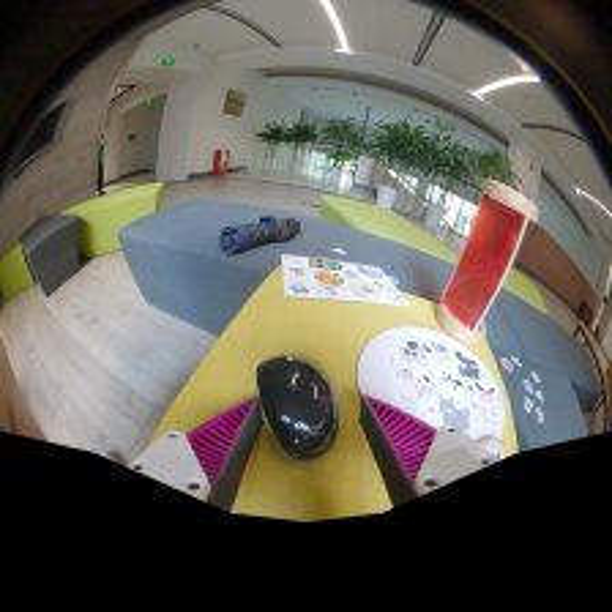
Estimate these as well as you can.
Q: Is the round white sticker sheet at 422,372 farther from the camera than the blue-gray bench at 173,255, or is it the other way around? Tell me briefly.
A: It's the blue-gray bench.
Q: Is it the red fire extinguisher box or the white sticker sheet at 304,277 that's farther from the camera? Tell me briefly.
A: It would be the red fire extinguisher box.
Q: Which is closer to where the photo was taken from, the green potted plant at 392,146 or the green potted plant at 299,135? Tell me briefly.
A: The green potted plant at 392,146 is in front.
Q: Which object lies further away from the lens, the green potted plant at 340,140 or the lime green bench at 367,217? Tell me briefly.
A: The green potted plant is the farther one.
